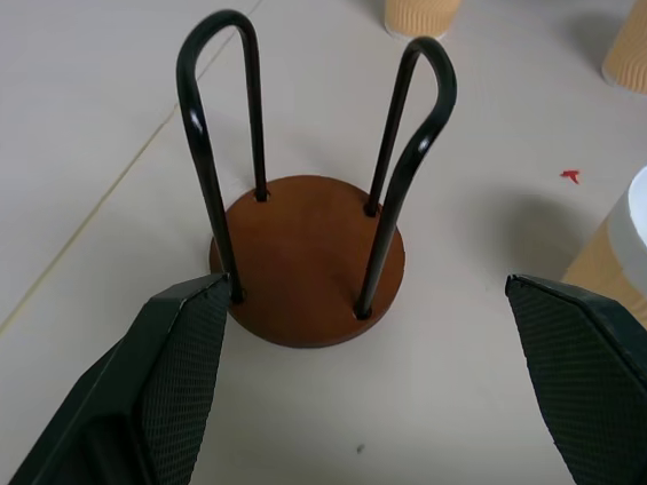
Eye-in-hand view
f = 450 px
The point at column 186, row 450 vs the point at column 604, row 252, which is nearer the lens? -> the point at column 186, row 450
Taking 6 inches as the threshold, is the point at column 617, row 304 beyond it from the camera? (Y/N) -> N
How far away from the viewer does the point at column 314, row 299 sit? No need to be exact. Write numbers in words. -> nine inches
